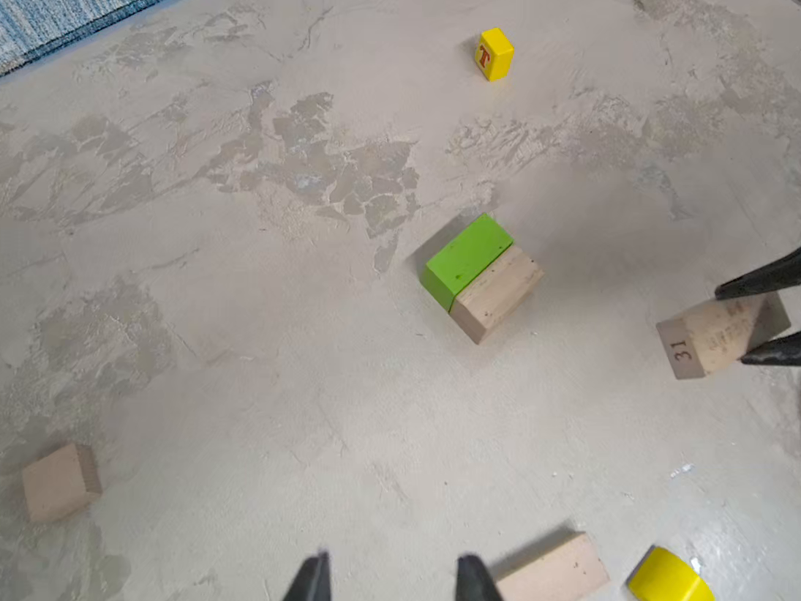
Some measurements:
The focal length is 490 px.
Q: Compared with the small tan cube at <58, 481>, is the lime-green brick at <483, 240> further right or left in the photo?
A: right
Q: Is the lime-green brick at <483, 240> down or up from the small tan cube at <58, 481>, going by the image?
A: up
Q: Say the robot moves its gripper 6 centimeters forward in the direction it's pointing. Would the fingertips end up short of where they'd be level with the small tan cube at <58, 481>? Return a boolean.
A: True
